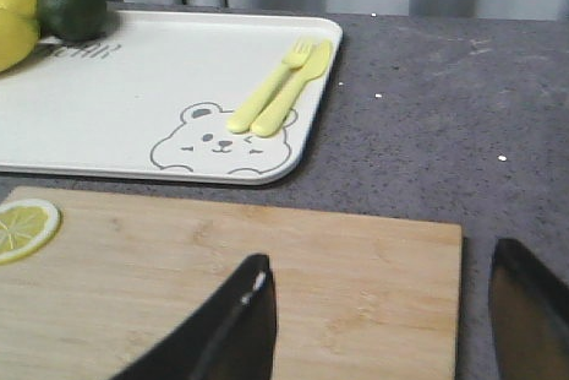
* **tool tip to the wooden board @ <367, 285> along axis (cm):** 21.0
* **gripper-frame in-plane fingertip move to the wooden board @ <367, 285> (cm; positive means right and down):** (-0.9, 14.6)
